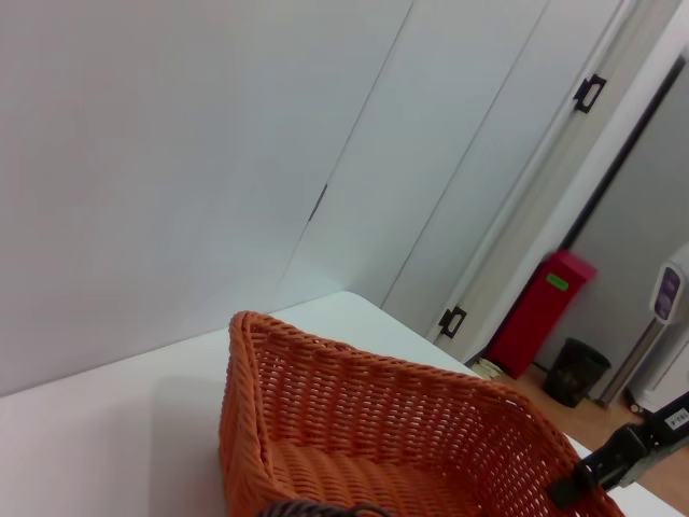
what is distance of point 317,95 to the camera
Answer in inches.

From where the picture was taken, point 317,95 is about 22.7 in away.

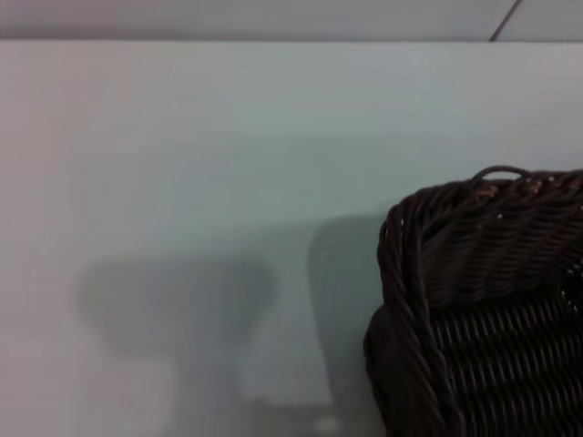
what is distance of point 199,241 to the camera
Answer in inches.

From where the picture was taken, point 199,241 is about 16.8 in away.

